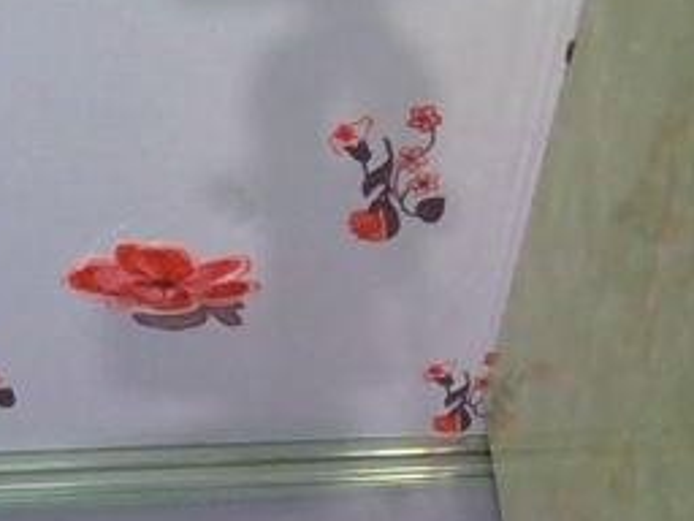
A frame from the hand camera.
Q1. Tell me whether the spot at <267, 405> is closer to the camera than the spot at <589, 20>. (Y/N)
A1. N

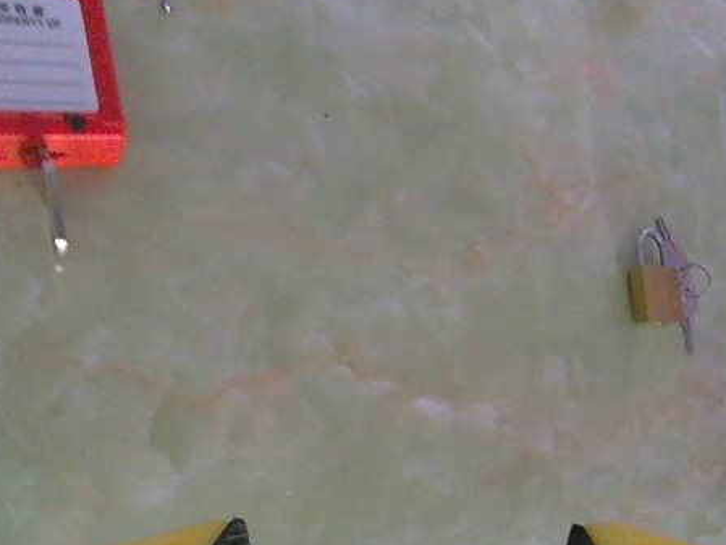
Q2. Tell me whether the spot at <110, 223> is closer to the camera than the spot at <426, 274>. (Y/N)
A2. Y

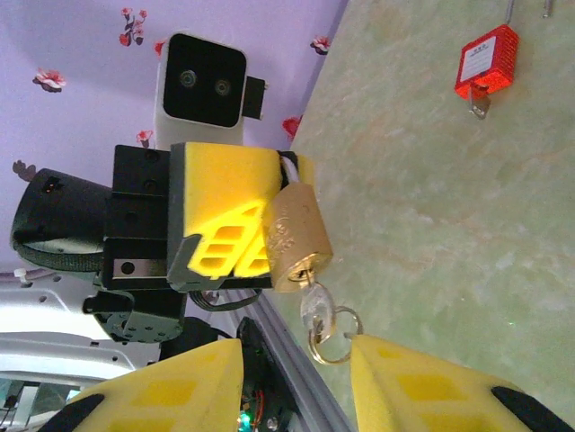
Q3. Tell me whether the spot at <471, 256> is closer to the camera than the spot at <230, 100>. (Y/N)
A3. N

